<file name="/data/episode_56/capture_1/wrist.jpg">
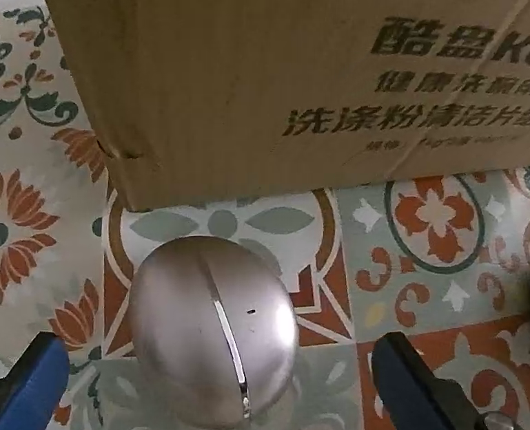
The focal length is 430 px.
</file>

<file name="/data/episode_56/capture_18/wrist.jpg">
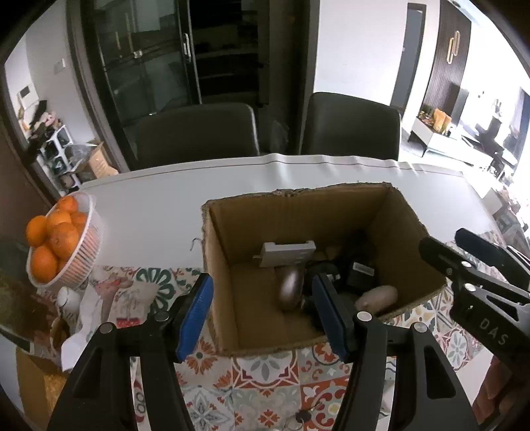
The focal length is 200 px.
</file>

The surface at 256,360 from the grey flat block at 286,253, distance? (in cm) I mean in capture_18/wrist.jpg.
~15.7 cm
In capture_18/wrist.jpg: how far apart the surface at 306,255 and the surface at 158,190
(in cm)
~36.6 cm
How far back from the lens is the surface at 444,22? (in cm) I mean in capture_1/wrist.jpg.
~8.4 cm
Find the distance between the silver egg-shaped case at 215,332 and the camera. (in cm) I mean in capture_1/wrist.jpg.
~11.8 cm
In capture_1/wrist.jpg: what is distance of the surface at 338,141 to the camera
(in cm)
~13.0 cm
